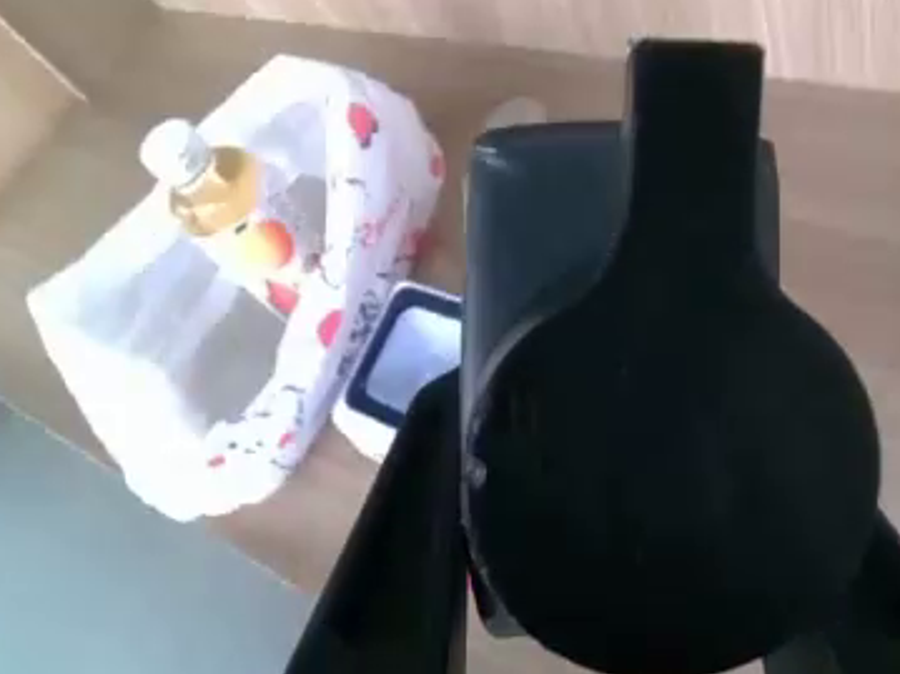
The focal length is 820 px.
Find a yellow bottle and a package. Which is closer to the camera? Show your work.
Yellow bottle: pixel (211, 176), depth ~ 51.8 cm
Package: pixel (206, 379), depth ~ 65.3 cm
Comparison: 51.8 < 65.3
Closer to the camera: yellow bottle
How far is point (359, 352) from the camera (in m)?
0.557
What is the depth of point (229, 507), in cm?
56.3
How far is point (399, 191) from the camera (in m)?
0.562
